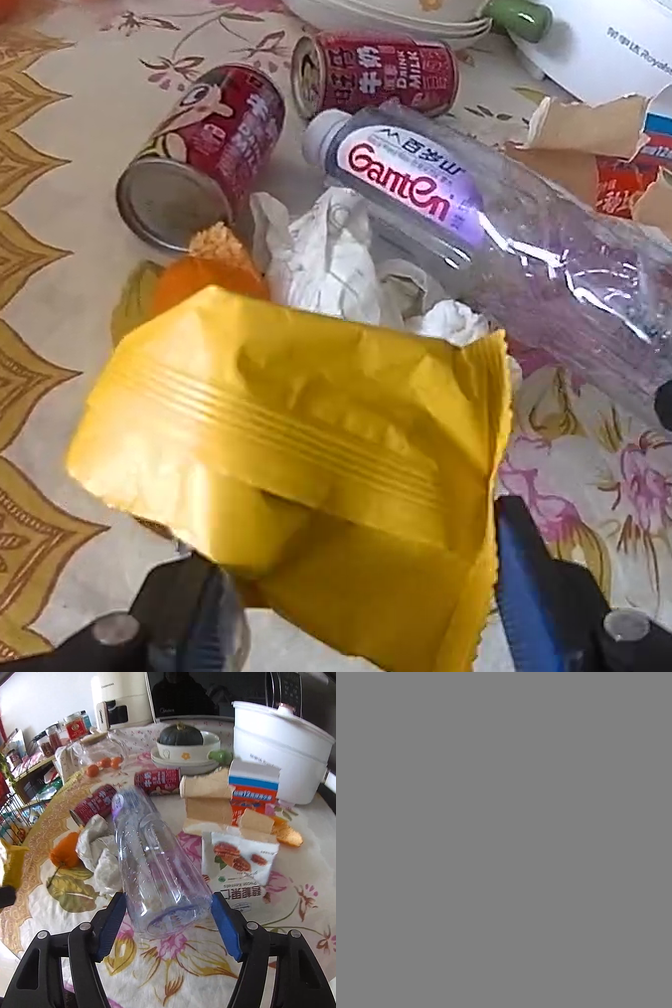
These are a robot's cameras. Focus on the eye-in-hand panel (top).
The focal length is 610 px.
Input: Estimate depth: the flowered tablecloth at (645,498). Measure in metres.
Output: 0.239 m.
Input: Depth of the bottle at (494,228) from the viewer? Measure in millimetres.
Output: 229 mm.
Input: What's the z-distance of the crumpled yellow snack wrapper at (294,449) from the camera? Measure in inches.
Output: 3.9 in.
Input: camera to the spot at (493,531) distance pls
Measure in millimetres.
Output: 105 mm.
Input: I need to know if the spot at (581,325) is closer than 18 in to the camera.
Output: Yes.
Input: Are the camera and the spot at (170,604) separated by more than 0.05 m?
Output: Yes.
